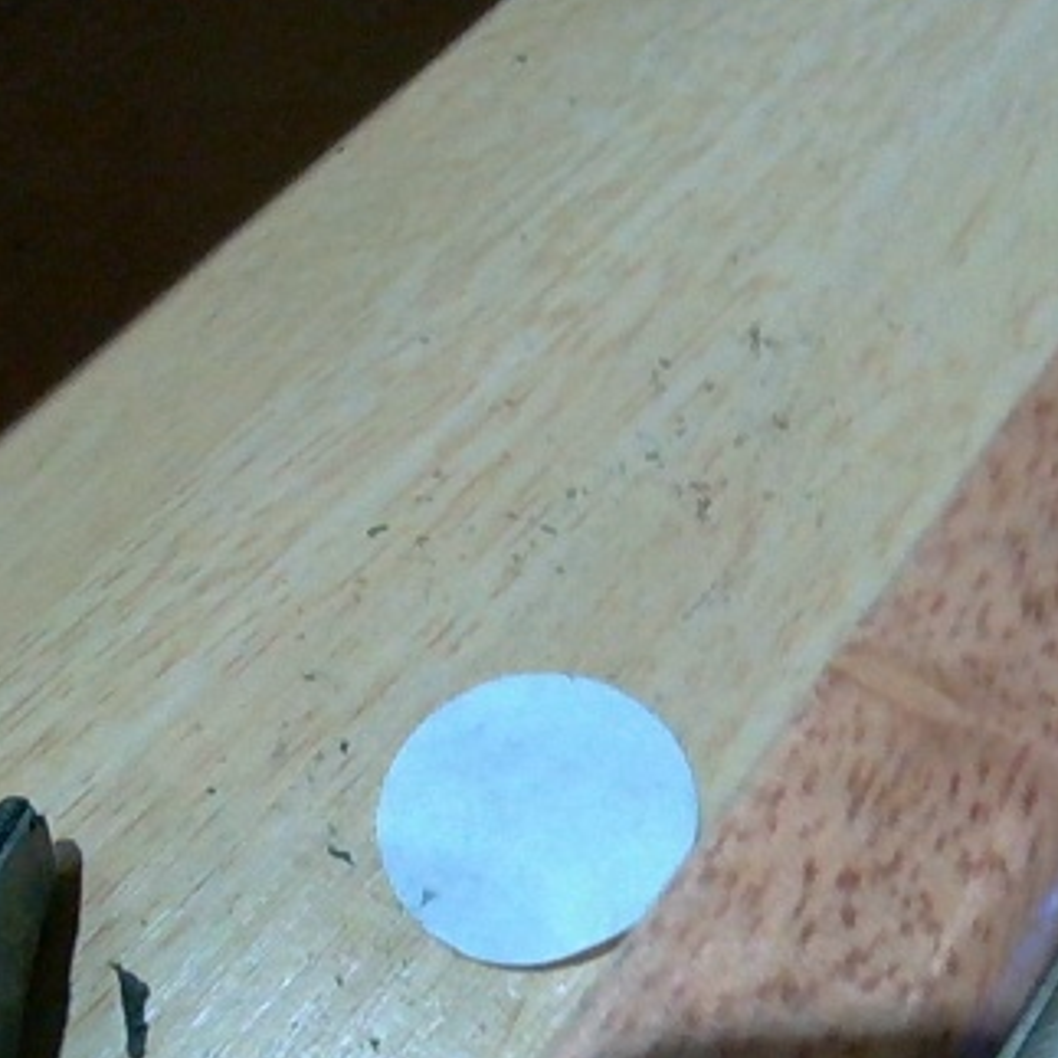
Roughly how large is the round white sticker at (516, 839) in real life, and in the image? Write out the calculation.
True size ≈ 2.5 cm
Edges: (442, 944), (623, 691)
Size in pixels = √((623 − 442)² + (944 − 691)²) = 311 px
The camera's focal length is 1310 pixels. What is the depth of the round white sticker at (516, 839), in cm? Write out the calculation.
Distance = focal length × true size ÷ size in pixels = 1310 × 2.5 ÷ 311 = 10.5 cm
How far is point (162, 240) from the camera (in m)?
0.14
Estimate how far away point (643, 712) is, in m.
0.10
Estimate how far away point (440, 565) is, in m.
0.12
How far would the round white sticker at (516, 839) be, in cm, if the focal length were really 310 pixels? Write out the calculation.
Distance = focal length × true size ÷ size in pixels = 310 × 2.5 ÷ 311 = 2.5 cm
